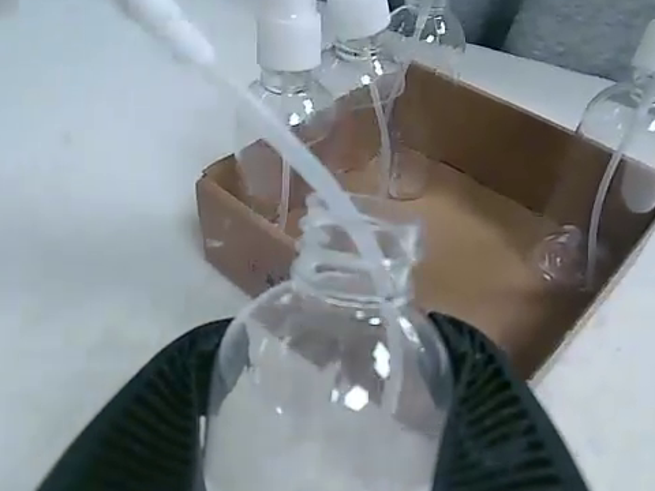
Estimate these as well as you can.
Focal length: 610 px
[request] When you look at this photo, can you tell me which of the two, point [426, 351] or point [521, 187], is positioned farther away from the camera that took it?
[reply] point [521, 187]
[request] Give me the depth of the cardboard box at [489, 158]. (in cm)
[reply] 35
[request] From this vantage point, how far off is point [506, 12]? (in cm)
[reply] 48
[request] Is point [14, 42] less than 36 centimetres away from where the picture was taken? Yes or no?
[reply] No
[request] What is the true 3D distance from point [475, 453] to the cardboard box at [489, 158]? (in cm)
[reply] 28
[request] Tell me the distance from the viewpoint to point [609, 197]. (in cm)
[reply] 26
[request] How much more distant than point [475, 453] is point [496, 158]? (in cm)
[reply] 25
